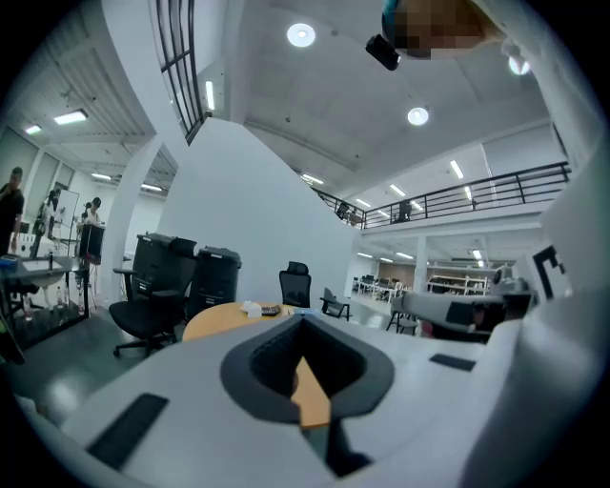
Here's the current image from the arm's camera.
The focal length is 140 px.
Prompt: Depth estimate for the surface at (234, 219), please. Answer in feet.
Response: Approx. 6.9 feet.

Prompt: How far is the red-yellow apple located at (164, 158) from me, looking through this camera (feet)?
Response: I can't see the red-yellow apple here.

